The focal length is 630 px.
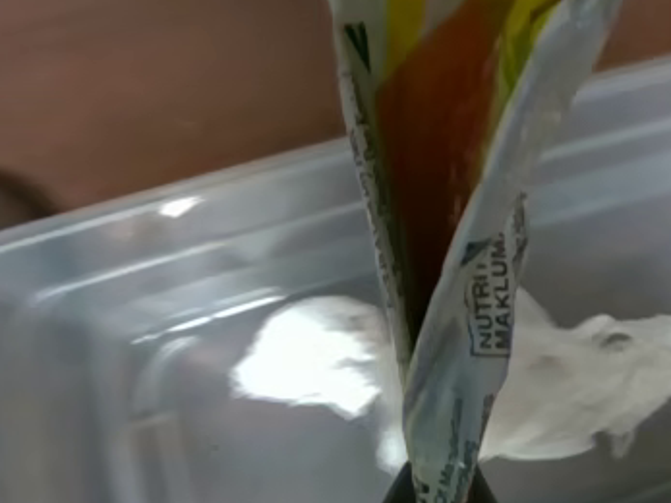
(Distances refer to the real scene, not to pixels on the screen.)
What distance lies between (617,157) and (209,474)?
19.9 cm

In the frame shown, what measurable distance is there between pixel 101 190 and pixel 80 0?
0.097 metres

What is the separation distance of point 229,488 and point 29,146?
17.1 centimetres

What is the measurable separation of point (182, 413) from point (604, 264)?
18.1cm

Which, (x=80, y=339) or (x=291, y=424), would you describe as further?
(x=291, y=424)

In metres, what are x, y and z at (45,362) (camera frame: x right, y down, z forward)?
(-0.086, 0.034, 0.202)

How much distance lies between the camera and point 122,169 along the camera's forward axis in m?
0.287

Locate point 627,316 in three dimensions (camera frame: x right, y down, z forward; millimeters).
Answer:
(121, 27, 245)

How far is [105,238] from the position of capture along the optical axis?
0.178m

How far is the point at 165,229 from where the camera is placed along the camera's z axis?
0.182 meters

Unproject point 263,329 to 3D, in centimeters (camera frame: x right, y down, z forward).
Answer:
(-2.7, 3.1, 25.2)

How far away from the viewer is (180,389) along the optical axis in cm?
25.4

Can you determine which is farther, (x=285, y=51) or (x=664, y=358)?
(x=285, y=51)

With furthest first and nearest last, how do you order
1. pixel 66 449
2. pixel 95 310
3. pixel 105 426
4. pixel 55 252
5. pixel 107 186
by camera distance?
pixel 107 186
pixel 105 426
pixel 95 310
pixel 66 449
pixel 55 252

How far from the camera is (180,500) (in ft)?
0.794

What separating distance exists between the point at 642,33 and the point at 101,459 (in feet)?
0.969

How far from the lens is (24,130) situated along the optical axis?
0.976 feet

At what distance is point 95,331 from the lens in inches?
9.02

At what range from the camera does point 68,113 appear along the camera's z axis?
298 millimetres

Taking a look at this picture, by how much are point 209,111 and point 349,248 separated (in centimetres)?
9.4

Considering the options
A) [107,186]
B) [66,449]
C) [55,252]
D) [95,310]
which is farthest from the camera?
[107,186]

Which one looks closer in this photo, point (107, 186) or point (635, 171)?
point (635, 171)

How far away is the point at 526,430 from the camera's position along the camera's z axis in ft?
0.696
